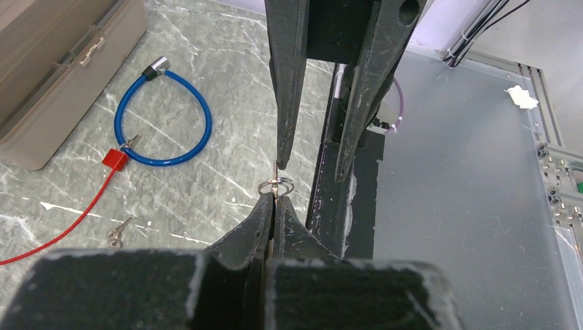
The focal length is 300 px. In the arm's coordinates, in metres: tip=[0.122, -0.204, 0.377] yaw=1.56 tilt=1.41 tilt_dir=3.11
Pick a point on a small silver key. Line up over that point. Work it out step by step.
Small silver key: at (114, 234)
Going straight down, the gripper lands at: (255, 292)
Offset right in the image ≈ -0.230 m
Offset up in the image ≈ 0.079 m
Image right, in the arm's axes = (cos(yaw), sin(yaw)) = (cos(1.56), sin(1.56)) = (0.011, 1.000)
Image up, in the arm's axes = (-sin(yaw), cos(yaw)) = (-1.000, 0.011)
Move = offset right * image right + offset up * image up = -0.230 * (0.011, 1.000) + 0.079 * (-1.000, 0.011) = (-0.082, -0.229) m
New position = tip + move = (0.122, -0.204) + (-0.082, -0.229) = (0.040, -0.433) m
Distance to move = sqrt((-0.082)^2 + (-0.229)^2) = 0.243 m
Lined up before the move (within 0.02 m)? 0.243 >= 0.02, so no
